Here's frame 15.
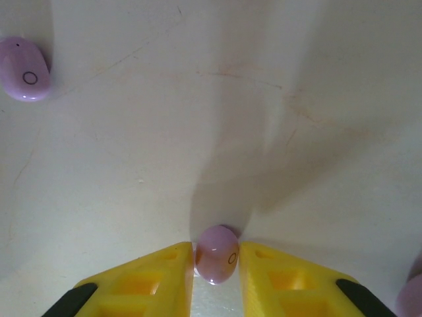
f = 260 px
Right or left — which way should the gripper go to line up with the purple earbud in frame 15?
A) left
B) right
A)
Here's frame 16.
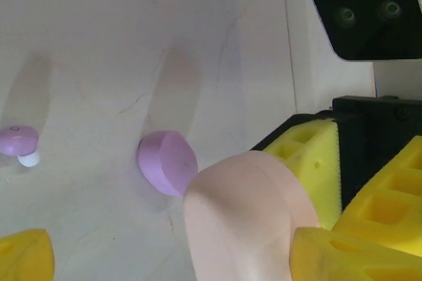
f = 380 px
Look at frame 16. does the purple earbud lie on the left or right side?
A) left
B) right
A)
